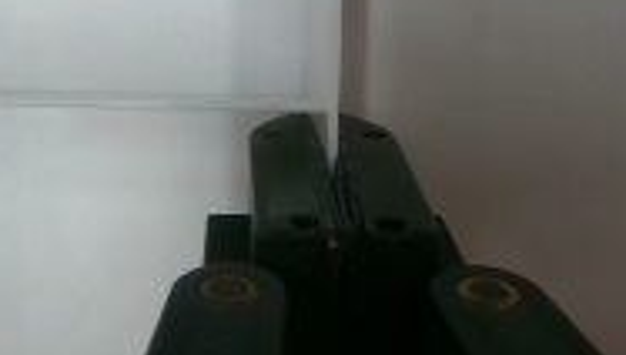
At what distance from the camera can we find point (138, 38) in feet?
0.576

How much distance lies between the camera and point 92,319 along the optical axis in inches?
7.08

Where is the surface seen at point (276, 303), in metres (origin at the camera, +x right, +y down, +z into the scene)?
(-0.004, 0.013, 0.075)

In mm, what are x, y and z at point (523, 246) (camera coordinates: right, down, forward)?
(52, 17, 188)

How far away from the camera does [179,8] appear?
0.573ft

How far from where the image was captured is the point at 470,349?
0.070 m

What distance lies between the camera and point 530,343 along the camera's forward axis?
0.071m

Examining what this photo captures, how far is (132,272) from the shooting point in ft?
0.587

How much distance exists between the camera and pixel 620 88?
7.59 inches

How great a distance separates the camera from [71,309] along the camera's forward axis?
18.0 centimetres

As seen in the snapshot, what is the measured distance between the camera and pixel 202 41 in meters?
0.176

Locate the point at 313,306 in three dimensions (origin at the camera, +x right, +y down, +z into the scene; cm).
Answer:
(0.0, 1.5, 8.4)
